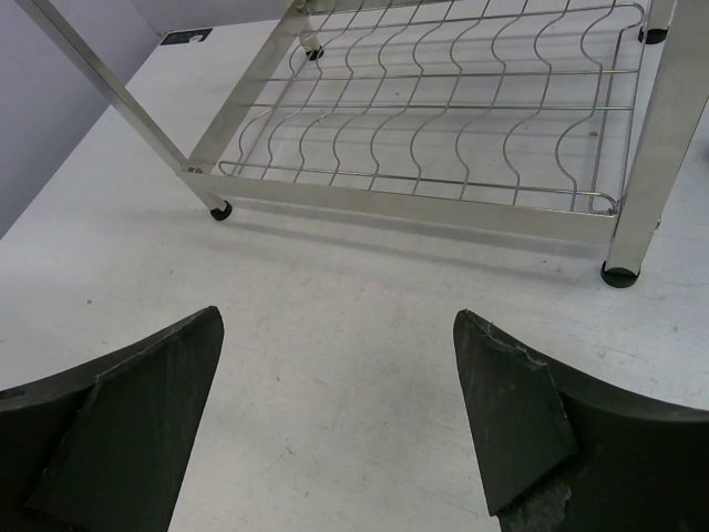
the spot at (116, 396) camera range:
8.5 centimetres
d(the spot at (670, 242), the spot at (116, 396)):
34.9 centimetres
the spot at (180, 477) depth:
11.7 centimetres
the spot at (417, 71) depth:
48.5 centimetres
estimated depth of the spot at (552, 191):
35.2 centimetres
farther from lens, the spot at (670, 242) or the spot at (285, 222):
the spot at (285, 222)
